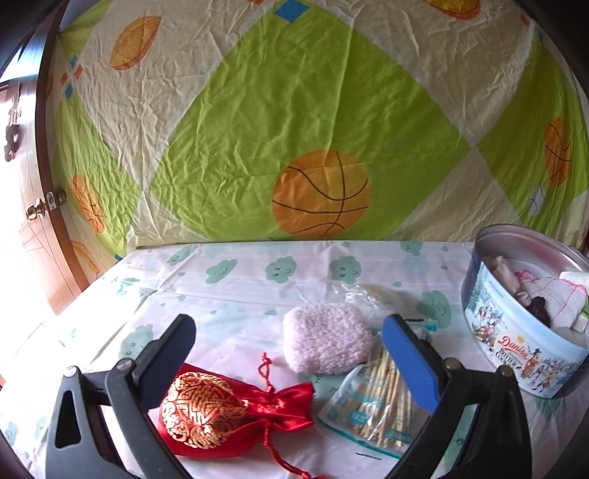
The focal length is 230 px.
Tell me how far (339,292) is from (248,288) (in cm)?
11.8

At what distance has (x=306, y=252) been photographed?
35.3 cm

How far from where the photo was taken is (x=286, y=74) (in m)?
0.227

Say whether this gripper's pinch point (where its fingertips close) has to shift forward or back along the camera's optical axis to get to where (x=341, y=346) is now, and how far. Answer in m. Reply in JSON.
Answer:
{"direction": "forward", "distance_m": 0.027}

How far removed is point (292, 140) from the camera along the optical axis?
274mm

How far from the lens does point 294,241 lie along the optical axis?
378 mm

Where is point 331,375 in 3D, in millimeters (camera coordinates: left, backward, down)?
(-37, -165, 103)

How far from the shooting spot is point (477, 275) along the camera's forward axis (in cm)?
16.9

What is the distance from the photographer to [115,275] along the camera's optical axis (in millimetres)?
357

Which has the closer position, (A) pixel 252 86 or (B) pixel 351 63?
(B) pixel 351 63

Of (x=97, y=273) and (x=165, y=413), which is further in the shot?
(x=97, y=273)

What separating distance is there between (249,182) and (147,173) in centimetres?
20.2

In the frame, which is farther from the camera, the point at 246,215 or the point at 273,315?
the point at 246,215

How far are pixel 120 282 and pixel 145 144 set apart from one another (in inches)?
10.05

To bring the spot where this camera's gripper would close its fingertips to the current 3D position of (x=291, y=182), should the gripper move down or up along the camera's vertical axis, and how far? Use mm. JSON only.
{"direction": "up", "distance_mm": 133}

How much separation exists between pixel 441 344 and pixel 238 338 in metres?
0.204

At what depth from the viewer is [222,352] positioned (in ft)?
0.651

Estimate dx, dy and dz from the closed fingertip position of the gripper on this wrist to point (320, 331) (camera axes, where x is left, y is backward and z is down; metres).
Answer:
(-0.026, -0.042, 0.029)

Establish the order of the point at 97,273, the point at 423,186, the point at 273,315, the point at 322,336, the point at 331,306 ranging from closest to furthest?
1. the point at 322,336
2. the point at 331,306
3. the point at 273,315
4. the point at 423,186
5. the point at 97,273

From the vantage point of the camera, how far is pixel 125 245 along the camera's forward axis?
17.76 inches

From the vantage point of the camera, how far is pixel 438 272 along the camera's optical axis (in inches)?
10.33

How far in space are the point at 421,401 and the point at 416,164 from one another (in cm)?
30.5

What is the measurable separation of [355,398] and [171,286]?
0.294 meters

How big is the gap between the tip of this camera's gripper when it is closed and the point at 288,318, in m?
0.068

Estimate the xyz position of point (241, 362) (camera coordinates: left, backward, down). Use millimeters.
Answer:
(43, -187, 102)

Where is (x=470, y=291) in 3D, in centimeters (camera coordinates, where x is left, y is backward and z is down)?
(-19.9, -18.3, 4.3)

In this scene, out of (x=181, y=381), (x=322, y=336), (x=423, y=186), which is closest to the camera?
(x=181, y=381)
